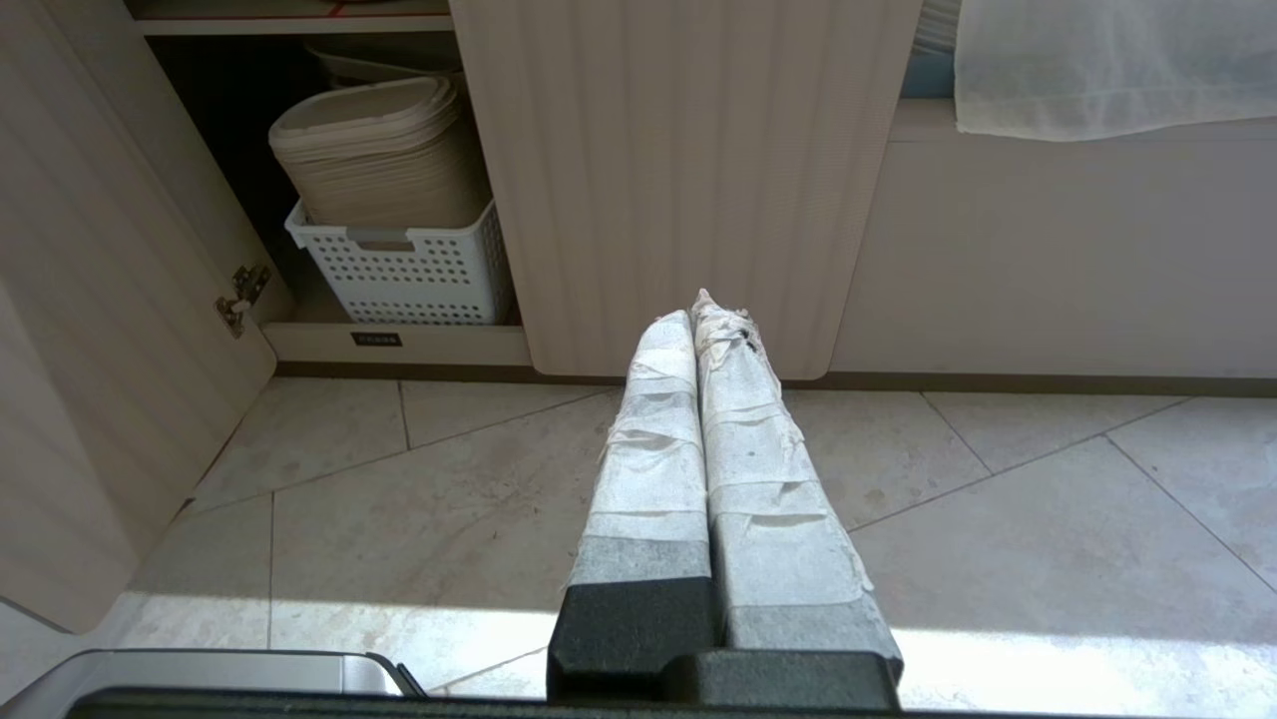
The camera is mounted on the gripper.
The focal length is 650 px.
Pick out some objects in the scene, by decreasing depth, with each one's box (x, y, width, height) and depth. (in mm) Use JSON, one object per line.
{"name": "white plastic basket", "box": [285, 202, 228, 123], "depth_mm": 848}
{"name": "beige cabinet door", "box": [0, 0, 274, 631], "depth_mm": 702}
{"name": "beige cabinet door", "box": [451, 0, 470, 378], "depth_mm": 665}
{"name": "white sheer curtain", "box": [955, 0, 322, 141], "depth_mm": 617}

